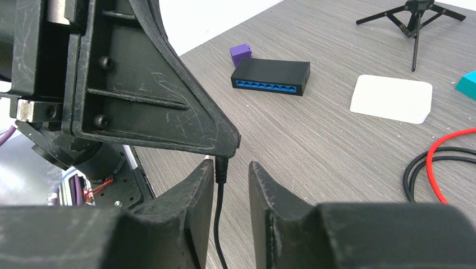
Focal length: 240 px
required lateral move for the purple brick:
Right.
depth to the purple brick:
50.7 centimetres.
